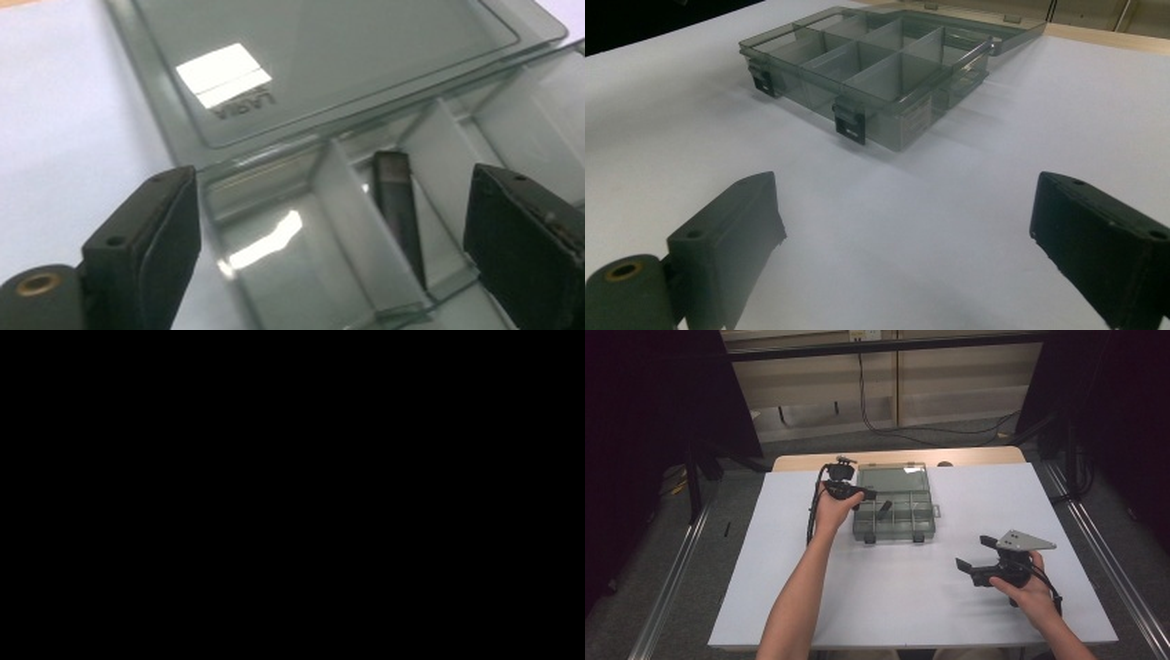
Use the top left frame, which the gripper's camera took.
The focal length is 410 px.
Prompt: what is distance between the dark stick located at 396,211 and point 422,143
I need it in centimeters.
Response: approx. 3.1 centimeters

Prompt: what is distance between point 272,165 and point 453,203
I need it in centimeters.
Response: approx. 8.2 centimeters

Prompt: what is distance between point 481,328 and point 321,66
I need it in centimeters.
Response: approx. 13.7 centimeters

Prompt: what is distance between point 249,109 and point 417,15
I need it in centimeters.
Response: approx. 11.6 centimeters

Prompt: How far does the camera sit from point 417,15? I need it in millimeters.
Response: approx. 232 millimeters

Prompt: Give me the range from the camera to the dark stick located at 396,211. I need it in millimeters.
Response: approx. 176 millimeters

